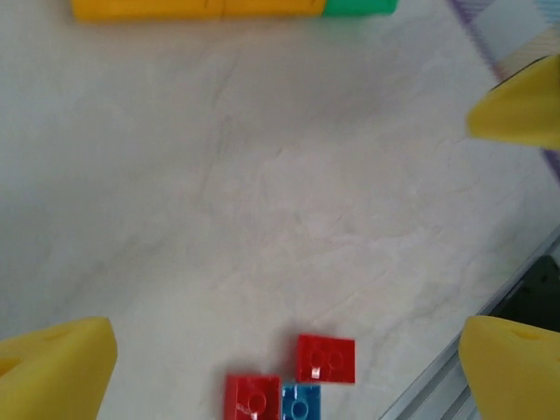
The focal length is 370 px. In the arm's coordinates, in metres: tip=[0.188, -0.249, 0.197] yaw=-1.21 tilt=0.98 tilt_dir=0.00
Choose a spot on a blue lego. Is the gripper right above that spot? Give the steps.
Blue lego: at (301, 399)
Going straight down, the gripper lands at: (160, 355)
Error right in the image ≈ 0.093 m
Error up in the image ≈ -0.026 m
Image right, in the arm's axes = (cos(yaw), sin(yaw)) = (cos(-1.21), sin(-1.21)) = (0.353, -0.936)
Image up, in the arm's axes = (-sin(yaw), cos(yaw)) = (0.936, 0.353)
Move = error right × image right + error up × image up = 0.093 × (0.353, -0.936) + (-0.026) × (0.936, 0.353) = (0.008, -0.096) m
Target = tip + move = (0.188, -0.249) + (0.008, -0.096) = (0.196, -0.345) m
Length of the move = √(0.008² + (-0.096)²) = 0.096 m
Lined up (within 0.02 m)? 0.096 ≥ 0.02, so no
